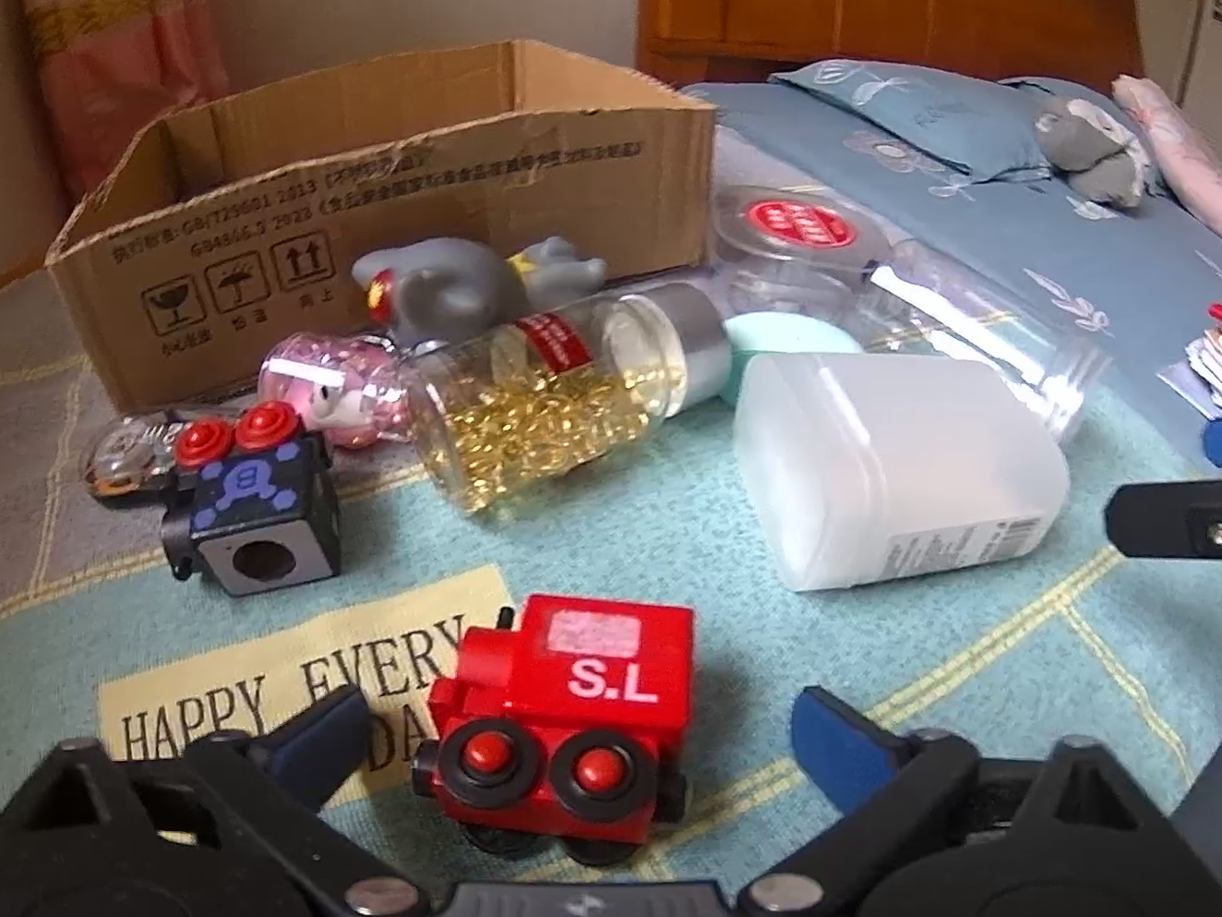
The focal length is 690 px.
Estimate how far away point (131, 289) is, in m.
0.182
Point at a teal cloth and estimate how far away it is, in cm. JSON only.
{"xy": [1143, 658], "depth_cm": 15.8}
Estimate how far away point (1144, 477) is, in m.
0.213
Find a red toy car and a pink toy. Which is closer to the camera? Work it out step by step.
Red toy car: pixel (563, 720), depth ≈ 12.4 cm
Pink toy: pixel (342, 387), depth ≈ 19.5 cm
Comparison: 12.4 < 19.5
Answer: red toy car
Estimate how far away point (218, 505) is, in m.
0.160
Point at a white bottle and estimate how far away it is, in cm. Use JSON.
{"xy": [876, 466], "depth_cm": 15.1}
